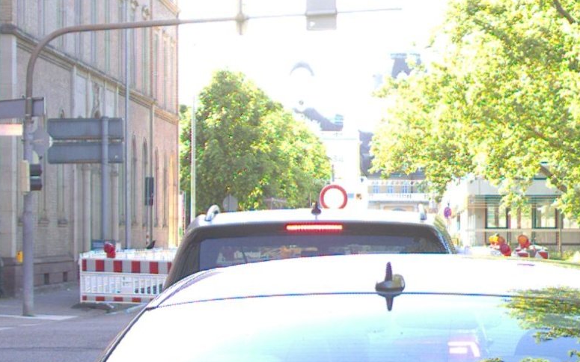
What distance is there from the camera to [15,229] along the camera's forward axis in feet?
186

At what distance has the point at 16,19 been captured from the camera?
56.0m

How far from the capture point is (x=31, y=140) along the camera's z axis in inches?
2251

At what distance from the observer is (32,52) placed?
188ft

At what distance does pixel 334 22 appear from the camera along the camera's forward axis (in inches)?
1894

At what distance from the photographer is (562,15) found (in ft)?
239

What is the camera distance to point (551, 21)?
73.5m
